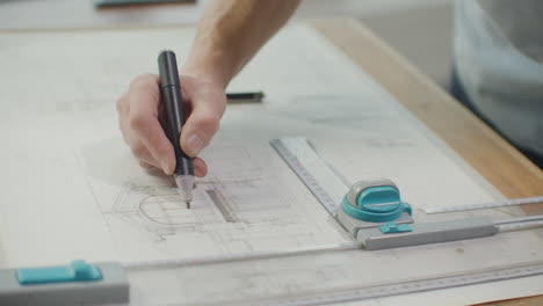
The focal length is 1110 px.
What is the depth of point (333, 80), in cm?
112.8
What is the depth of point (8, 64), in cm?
109.8
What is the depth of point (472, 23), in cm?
114.1
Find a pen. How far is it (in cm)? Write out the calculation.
Location: (175, 122)
Endpoints: (165, 50), (188, 208)
Size in the image = sqrt((188 - 165)^2 + (208 - 50)^2) = 160 px
Real size: about 12.8 cm
Depth = focal length * real size / size in the image = 1110 * 12.8 / 160 = 88.8 cm
